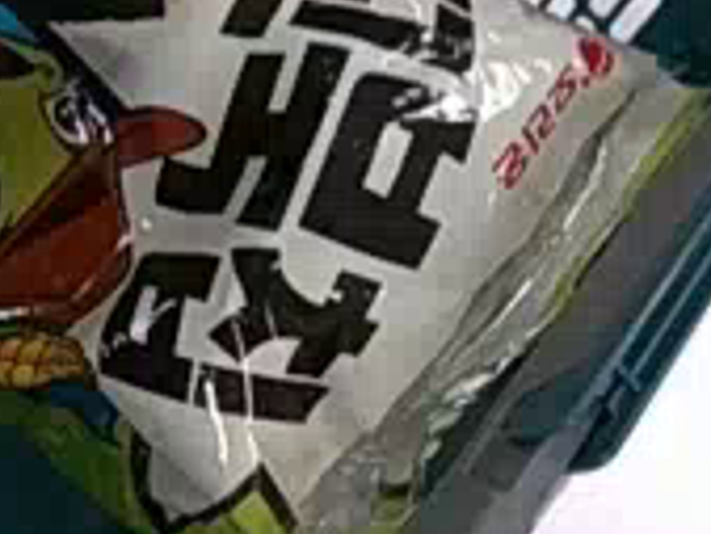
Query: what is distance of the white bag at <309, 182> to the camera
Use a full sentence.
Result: The distance from the camera to the white bag at <309, 182> is 174 millimetres.
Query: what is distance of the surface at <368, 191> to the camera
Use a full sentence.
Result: The distance from the camera to the surface at <368, 191> is 175 millimetres.
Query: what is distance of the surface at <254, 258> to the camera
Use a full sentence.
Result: The distance from the camera to the surface at <254, 258> is 169 millimetres.
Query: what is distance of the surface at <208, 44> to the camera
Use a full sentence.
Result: The distance from the camera to the surface at <208, 44> is 186 millimetres.
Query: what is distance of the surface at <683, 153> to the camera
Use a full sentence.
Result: The distance from the camera to the surface at <683, 153> is 190 millimetres.
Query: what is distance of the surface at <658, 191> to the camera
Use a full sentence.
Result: The distance from the camera to the surface at <658, 191> is 185 millimetres.
